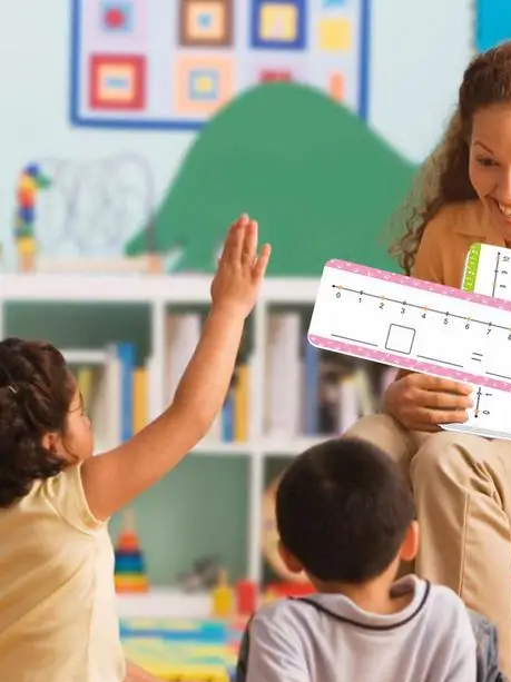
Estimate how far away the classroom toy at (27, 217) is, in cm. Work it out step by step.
Edge pixels: (37, 164), (18, 267)
Actual span ≈ 29.4 cm
Span in pixels = √((37 - 18)² + (267 - 164)²) = 105 px
Focal length ≈ 3690 px
Distance from the camera = focal length × actual span / span in pixels = 3690 × 29.4 / 105 = 1033.2 cm
